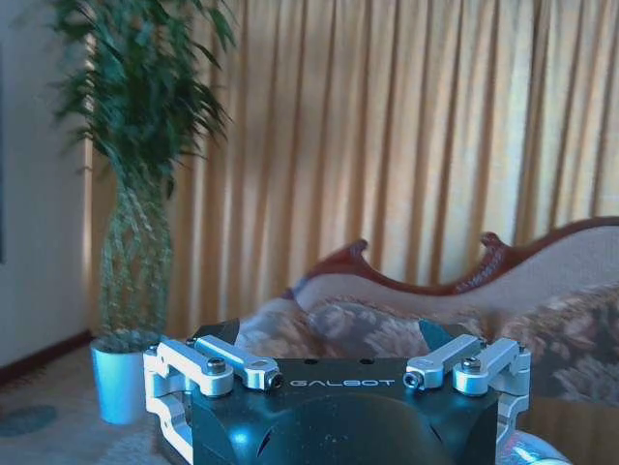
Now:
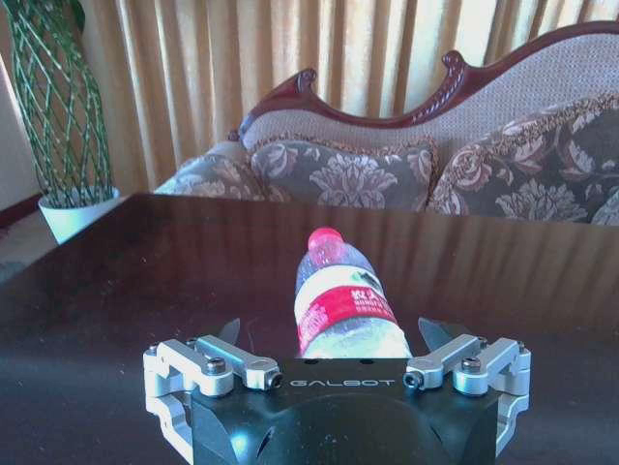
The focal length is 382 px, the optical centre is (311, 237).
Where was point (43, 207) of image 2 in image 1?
[95, 350]
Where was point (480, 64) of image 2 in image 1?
[511, 244]
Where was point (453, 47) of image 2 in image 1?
[483, 229]
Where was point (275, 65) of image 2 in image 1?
[323, 233]
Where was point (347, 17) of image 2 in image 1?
[389, 199]
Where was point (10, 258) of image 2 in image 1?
[42, 400]
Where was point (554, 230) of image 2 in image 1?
out of view
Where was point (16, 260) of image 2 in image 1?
[49, 403]
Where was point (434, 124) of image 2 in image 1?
[478, 295]
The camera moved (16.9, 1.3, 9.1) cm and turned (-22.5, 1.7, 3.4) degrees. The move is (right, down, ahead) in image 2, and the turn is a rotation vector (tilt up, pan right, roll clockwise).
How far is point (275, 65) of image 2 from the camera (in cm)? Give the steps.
In image 1: (323, 233)
Lens distortion: small
Without the rotation = (323, 233) rotated by (22.5, -1.7, -3.4) degrees = (307, 74)
Shift in x = 307 - 275 = 32 px
Pixels from centre = 307 - 311 = -4 px
Depth = (focal length * move right - pixels from centre * move ahead) / shift = (382 * 16.9 - (-4) * 9.1) / 32 = (6455.8 - (-36.4)) / 32 = 6492.2 / 32 = 202.9 cm
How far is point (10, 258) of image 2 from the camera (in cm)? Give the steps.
In image 1: (42, 400)
Lens distortion: small
Without the rotation = (42, 400) rotated by (22.5, -1.7, -3.4) degrees = (55, 257)
Shift in x = 55 - 10 = 45 px
Pixels from centre = 55 - 311 = -256 px
Depth = (focal length * move right - pixels from centre * move ahead) / shift = (382 * 16.9 - (-256) * 9.1) / 45 = (6455.8 - (-2329.6)) / 45 = 8785.4 / 45 = 195.2 cm
